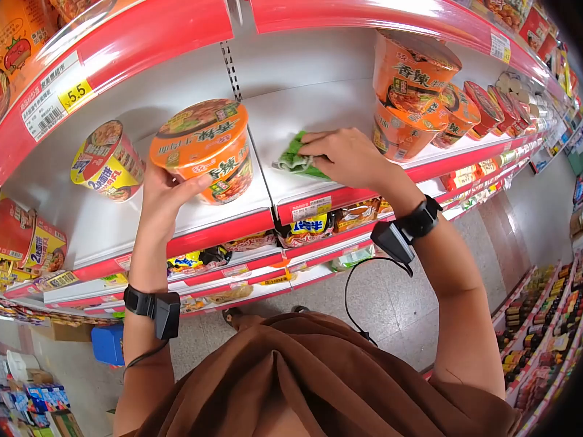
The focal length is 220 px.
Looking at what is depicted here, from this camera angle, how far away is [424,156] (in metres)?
0.376

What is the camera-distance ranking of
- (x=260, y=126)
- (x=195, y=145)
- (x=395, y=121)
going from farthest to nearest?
(x=260, y=126) > (x=395, y=121) > (x=195, y=145)

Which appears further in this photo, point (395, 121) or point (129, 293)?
point (395, 121)

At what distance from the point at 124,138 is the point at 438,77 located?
20.12 inches

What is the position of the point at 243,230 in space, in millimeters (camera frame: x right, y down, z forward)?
(-74, 19, 340)

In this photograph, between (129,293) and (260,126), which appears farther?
(260,126)

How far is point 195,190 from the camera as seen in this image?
0.236 metres

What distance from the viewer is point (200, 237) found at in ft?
1.083

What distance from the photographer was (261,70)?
38.9 centimetres

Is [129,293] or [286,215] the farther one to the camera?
[286,215]

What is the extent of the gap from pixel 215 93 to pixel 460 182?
84.0 centimetres

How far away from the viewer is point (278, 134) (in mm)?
390

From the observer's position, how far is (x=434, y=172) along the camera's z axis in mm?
390

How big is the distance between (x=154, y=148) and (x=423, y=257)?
1.273 feet

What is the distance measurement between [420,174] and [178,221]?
456mm

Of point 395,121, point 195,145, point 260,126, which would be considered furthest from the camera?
point 260,126

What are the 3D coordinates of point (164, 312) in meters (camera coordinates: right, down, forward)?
(-0.152, 0.118, 0.225)

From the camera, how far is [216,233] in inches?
13.06

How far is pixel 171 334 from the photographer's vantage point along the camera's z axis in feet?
0.793

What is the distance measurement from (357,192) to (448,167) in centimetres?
23.6

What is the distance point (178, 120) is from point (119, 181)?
163 millimetres

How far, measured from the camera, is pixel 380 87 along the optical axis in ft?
0.913

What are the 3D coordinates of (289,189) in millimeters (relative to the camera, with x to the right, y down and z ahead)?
(-3, -44, 345)
